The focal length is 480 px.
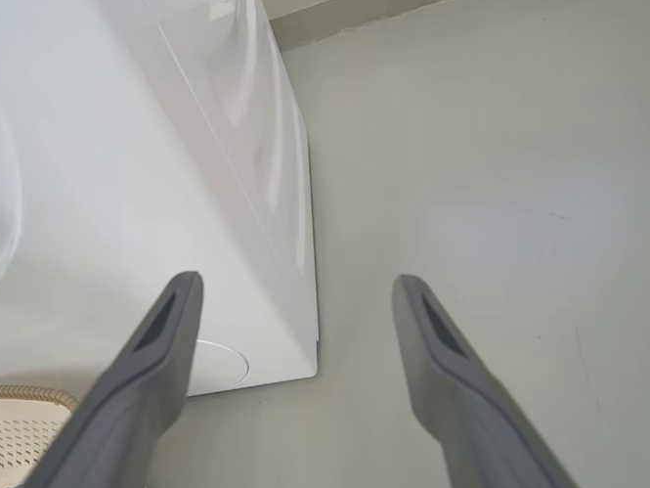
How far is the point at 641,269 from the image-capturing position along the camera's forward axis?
448 mm

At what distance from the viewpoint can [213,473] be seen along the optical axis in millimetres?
436

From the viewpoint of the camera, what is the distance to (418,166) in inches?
24.18

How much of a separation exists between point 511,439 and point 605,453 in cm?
36.4

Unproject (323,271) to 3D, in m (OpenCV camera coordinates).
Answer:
(-0.003, 0.031, 0.547)

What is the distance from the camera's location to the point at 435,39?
801mm

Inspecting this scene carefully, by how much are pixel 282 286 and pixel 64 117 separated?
21.1 cm

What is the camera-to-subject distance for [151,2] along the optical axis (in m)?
0.24

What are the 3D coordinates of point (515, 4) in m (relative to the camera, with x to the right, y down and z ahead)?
(0.316, -0.397, 0.800)

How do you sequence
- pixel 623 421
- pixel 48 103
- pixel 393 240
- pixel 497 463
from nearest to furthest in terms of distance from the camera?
pixel 497 463
pixel 48 103
pixel 623 421
pixel 393 240

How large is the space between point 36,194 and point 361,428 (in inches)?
12.42

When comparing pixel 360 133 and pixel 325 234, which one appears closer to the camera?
pixel 325 234

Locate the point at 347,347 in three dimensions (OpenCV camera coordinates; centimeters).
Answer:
(2.1, 10.0, 47.9)

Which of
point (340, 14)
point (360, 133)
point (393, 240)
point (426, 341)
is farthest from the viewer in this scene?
point (340, 14)

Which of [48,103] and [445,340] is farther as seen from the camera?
[48,103]

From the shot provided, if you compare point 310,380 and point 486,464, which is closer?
point 486,464

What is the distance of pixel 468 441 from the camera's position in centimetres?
7.4

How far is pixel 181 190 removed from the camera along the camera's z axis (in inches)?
10.59

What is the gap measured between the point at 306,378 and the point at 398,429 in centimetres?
9.7

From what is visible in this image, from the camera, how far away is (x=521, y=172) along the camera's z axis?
0.56 meters

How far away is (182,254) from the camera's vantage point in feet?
1.02

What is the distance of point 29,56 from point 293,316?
0.27m

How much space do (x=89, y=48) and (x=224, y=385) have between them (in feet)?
1.08
